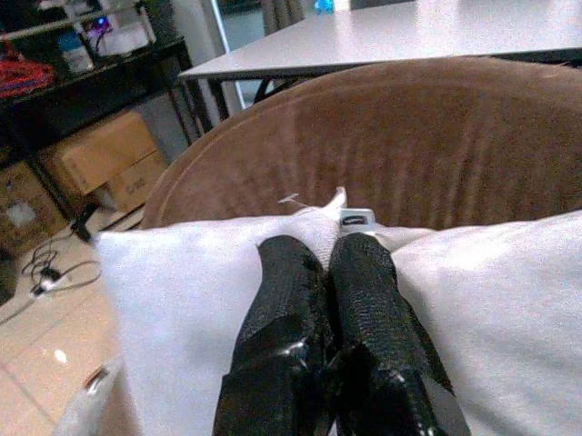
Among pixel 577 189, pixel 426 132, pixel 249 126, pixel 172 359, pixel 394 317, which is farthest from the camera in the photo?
pixel 249 126

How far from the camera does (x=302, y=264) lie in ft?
0.256

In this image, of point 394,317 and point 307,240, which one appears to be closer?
point 394,317

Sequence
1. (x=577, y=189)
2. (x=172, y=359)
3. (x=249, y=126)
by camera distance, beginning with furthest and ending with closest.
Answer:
(x=249, y=126), (x=577, y=189), (x=172, y=359)

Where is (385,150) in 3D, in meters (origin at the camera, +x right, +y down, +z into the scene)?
(0.133, -0.091, 0.514)

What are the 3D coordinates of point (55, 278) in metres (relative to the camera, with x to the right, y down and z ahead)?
(-0.892, 0.239, 1.392)

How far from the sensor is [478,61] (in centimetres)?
47.9

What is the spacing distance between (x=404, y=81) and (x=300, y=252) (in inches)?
19.57

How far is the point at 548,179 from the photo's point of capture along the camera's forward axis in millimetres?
373

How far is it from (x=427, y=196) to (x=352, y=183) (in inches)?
4.52

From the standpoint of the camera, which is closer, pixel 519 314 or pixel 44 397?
pixel 519 314

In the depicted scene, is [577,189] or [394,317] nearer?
[394,317]

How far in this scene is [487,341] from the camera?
3.24 inches

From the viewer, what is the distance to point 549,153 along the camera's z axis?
37.6cm

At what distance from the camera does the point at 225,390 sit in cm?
6.1

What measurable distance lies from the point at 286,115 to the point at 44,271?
4.286 ft

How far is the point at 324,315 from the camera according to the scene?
0.215 feet

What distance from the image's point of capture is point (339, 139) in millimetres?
556

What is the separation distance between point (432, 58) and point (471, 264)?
52.2 centimetres

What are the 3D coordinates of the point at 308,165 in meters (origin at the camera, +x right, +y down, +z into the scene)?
(0.030, -0.079, 0.587)

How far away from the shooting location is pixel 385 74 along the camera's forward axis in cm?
54.1

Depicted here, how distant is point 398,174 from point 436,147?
0.198 feet

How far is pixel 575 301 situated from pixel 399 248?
0.045 meters
